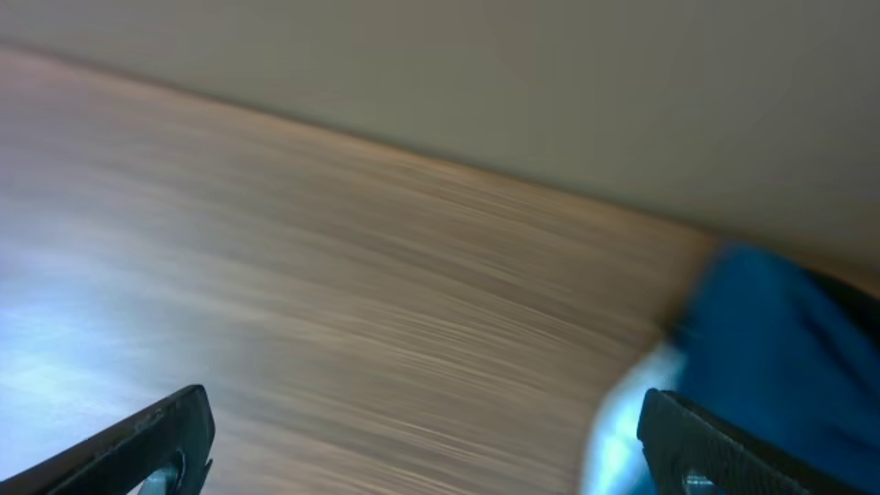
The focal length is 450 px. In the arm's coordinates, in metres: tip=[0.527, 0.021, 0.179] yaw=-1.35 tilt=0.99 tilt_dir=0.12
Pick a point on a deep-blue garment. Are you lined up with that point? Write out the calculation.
Deep-blue garment: pixel (784, 358)
Going straight down, the gripper lands at: (383, 477)
Error right in the image ≈ 0.249 m
Error up in the image ≈ 0.070 m
Image right, in the arm's axes = (cos(yaw), sin(yaw)) = (cos(-1.35), sin(-1.35)) = (0.219, -0.976)
Image up, in the arm's axes = (-sin(yaw), cos(yaw)) = (0.976, 0.219)
Move = error right · image right + error up · image up = 0.249 · (0.219, -0.976) + 0.070 · (0.976, 0.219) = (0.123, -0.228) m
Target = tip + move = (0.527, 0.021) + (0.123, -0.228) = (0.650, -0.207) m
Distance to move = √(0.123² + (-0.228)²) = 0.259 m
Lined up (within 0.02 m)? 0.259 ≥ 0.02, so no
